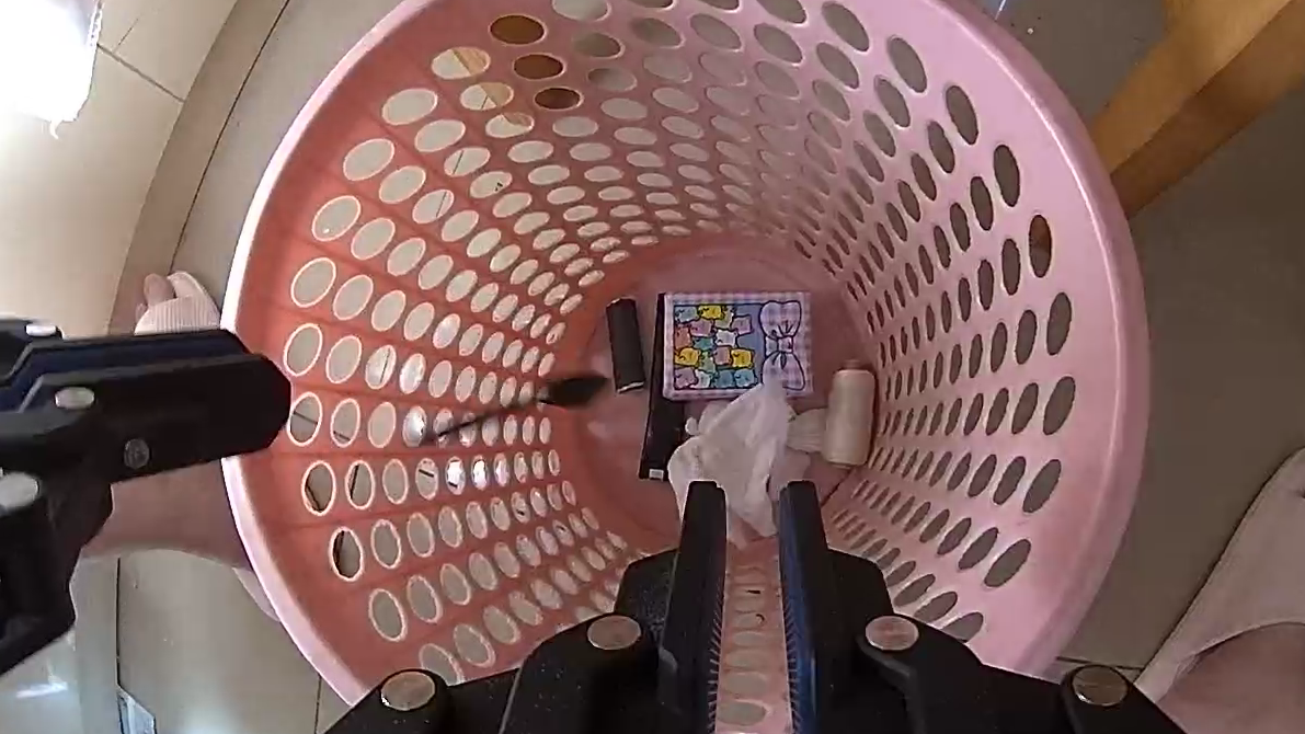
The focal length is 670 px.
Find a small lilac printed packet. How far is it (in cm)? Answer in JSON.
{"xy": [730, 343], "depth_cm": 33.4}
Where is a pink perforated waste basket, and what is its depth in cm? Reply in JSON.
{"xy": [651, 101], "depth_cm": 24.5}
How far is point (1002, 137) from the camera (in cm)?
16.7
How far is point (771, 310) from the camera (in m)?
0.338
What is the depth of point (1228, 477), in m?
0.330
